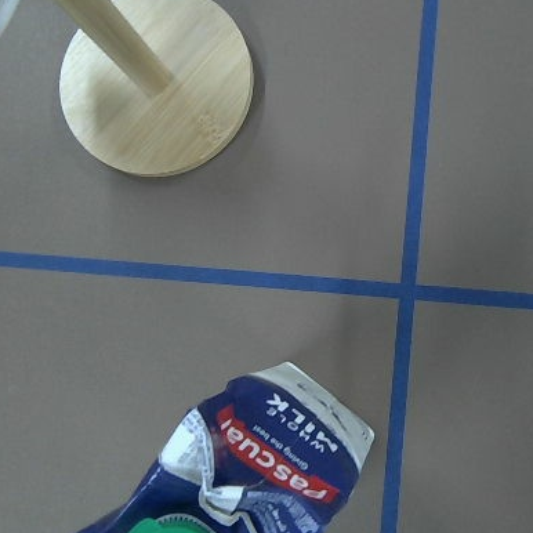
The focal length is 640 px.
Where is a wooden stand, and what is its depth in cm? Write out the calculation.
Position in the image: (155, 109)
Edge pixels: (62, 67), (218, 7)
Size in pixels = √((218 − 62)² + (67 − 7)²) = 167 px
Actual size ≈ 11.0 cm
Distance from the camera = focal length × actual size ÷ size in pixels = 640 × 11.0 ÷ 167 = 42.2 cm
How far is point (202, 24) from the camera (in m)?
0.418
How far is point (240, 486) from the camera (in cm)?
20.9
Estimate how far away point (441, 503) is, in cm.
39.6
